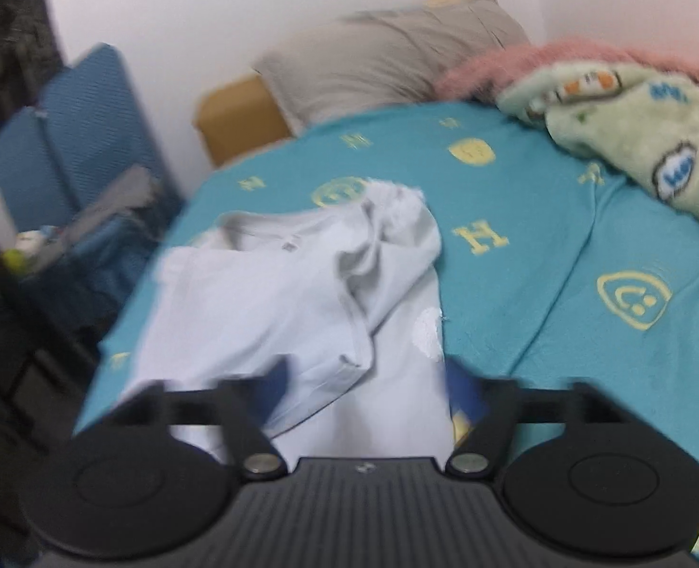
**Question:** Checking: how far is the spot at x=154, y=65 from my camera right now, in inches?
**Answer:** 31.2

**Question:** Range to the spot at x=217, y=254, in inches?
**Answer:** 12.6

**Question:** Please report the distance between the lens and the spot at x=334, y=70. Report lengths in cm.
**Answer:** 67.5

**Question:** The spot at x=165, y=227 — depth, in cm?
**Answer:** 84.7

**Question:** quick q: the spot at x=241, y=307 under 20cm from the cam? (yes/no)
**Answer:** no

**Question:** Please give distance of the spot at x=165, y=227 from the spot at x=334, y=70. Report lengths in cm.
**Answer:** 58.0

